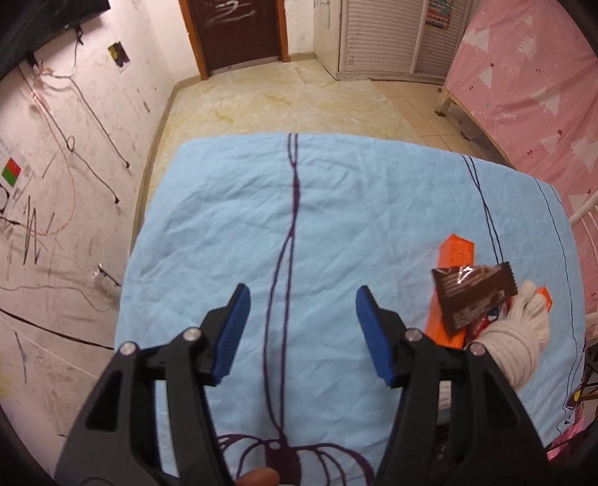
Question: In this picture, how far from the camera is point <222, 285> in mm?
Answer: 160 millimeters

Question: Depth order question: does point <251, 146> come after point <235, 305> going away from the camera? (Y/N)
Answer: Y

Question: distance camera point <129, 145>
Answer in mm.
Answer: 970 millimeters

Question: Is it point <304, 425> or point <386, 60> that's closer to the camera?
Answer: point <304, 425>

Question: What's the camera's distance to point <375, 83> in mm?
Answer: 1602 millimeters

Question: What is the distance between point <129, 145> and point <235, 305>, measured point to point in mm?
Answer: 1412 millimeters

